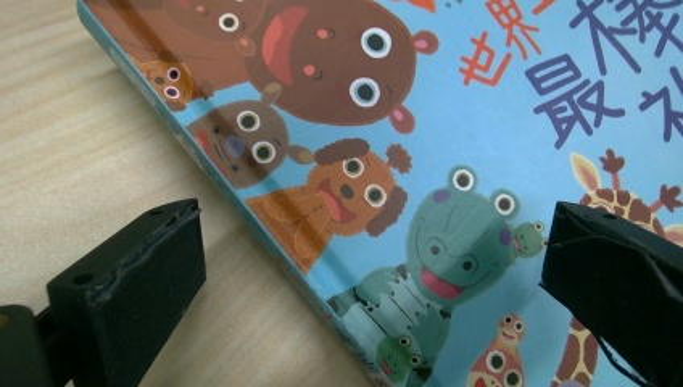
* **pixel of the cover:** [363, 121]
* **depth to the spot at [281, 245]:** 85 mm.
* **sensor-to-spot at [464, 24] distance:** 110 mm.
